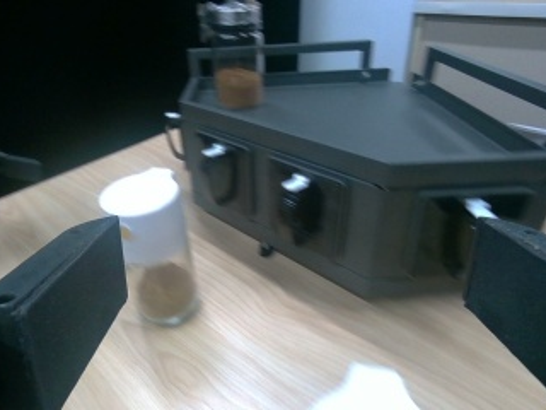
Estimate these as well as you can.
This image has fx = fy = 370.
farther from viewpoint point (540, 81) vs point (333, 173):
point (540, 81)
depth at point (319, 381):
30.1 cm
point (287, 87) depth (from camera):
53.0 cm
closer: point (463, 238) or point (296, 33):
point (463, 238)
depth of point (345, 89):
51.4 cm
point (319, 381) to point (296, 33) dist:
181.0 cm
